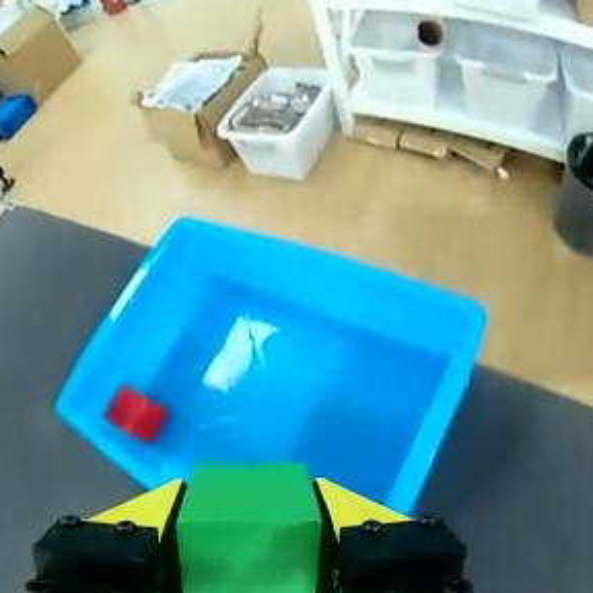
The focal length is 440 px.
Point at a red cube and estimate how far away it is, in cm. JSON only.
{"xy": [132, 410], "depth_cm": 29.2}
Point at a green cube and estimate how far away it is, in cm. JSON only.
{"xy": [248, 559], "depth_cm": 9.3}
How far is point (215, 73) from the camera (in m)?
1.406
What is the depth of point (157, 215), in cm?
156.3
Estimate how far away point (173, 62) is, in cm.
207.7
